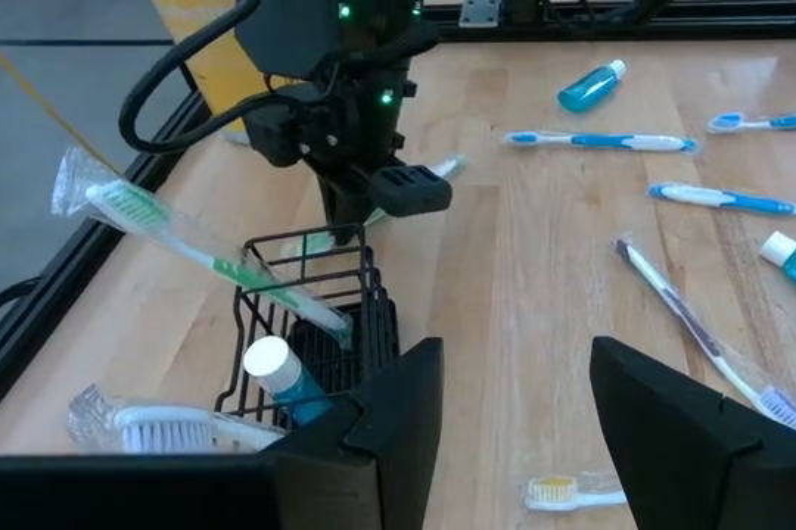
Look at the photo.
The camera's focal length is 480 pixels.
1. The teal tube at (x=286, y=377): how far in front of the fingers, along the direction the hand points?
about 4 inches
2. Need the vertical delta between the gripper's pointing axis and the teal tube at (x=286, y=377) in end-effector coordinates.
3 inches down
3. Determine the left-right offset of the teal tube at (x=286, y=377) from the fingertips.
4 inches left
